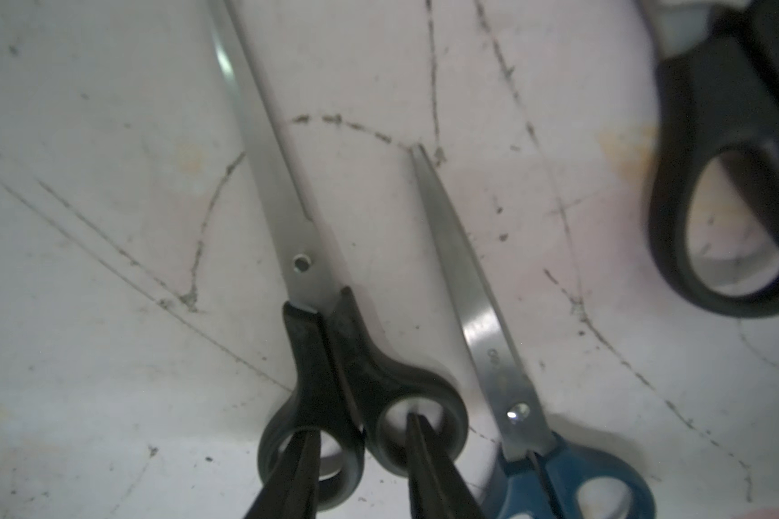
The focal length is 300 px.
Straight-line range from the fingertips to the blue-handled scissors: 5.8 centimetres.
